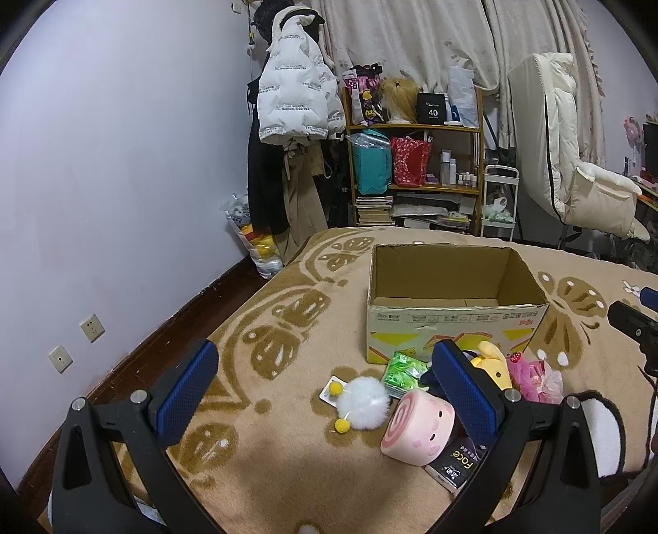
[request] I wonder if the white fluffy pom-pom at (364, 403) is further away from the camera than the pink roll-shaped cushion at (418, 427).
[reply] Yes.
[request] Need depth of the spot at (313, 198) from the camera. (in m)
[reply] Roughly 1.268 m from the viewpoint.
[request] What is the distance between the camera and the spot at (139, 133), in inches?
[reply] It's about 28.3 in away.
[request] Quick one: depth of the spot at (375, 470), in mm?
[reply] About 196 mm from the camera.
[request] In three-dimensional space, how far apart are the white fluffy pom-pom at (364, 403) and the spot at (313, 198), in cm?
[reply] Straight line: 115.0 cm.
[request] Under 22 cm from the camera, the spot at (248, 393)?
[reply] No.
